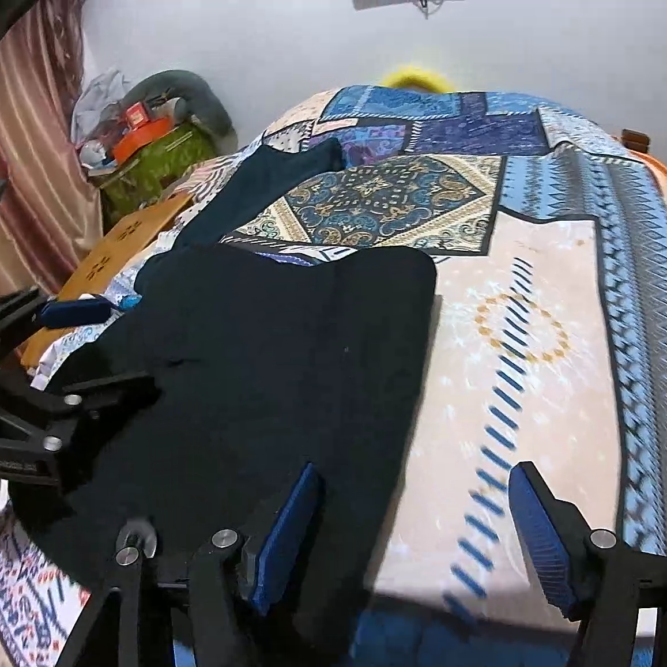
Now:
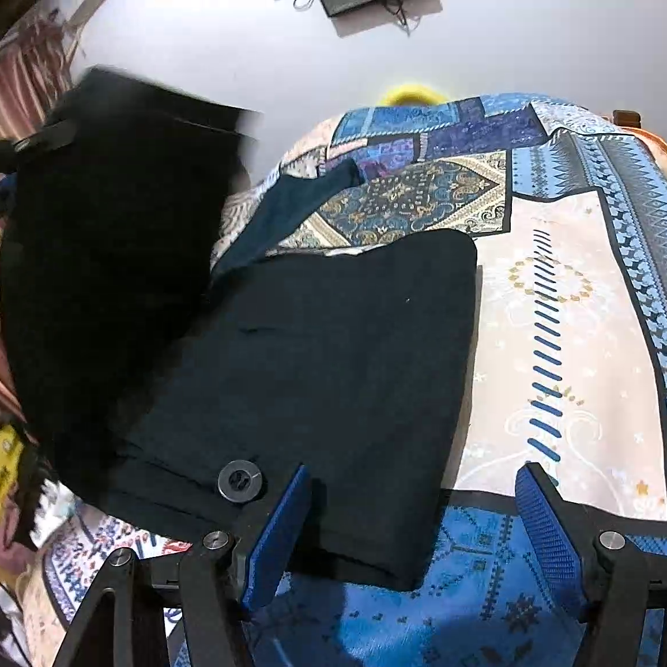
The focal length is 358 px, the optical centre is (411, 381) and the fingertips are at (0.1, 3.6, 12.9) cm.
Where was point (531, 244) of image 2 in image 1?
[509, 276]
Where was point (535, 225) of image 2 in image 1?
[518, 251]
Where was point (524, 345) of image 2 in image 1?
[476, 416]
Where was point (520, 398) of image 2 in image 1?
[461, 488]
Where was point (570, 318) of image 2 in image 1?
[536, 385]
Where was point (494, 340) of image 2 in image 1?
[442, 404]
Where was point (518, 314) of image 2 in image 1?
[477, 372]
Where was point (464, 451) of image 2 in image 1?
[388, 544]
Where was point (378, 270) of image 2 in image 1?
[325, 286]
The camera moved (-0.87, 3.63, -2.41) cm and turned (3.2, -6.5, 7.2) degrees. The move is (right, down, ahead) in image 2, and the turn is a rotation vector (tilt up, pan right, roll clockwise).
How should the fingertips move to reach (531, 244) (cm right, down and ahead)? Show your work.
Same point in image 1: (509, 276)
Lens distortion: too large to triangulate
Estimated depth: about 23.8 cm
Right of the camera: about 8.9 cm
Down from the camera: about -10.1 cm
Offset = (right, down, depth) - fingertips = (8.9, -10.1, 23.8) - (0.1, 3.6, 12.9) = (8.8, -13.7, 10.9) cm
If I closed now, would that point be between the fingertips? no
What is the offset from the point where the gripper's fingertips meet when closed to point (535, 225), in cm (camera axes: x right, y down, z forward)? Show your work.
Same point in image 1: (518, 251)
Lens distortion: too large to triangulate
Estimated depth: about 26.3 cm
Right of the camera: about 10.3 cm
Down from the camera: about -12.9 cm
Offset = (right, down, depth) - fingertips = (10.3, -12.9, 26.3) - (0.1, 3.6, 12.9) = (10.2, -16.5, 13.4) cm
If I closed now, would that point be between the fingertips? no
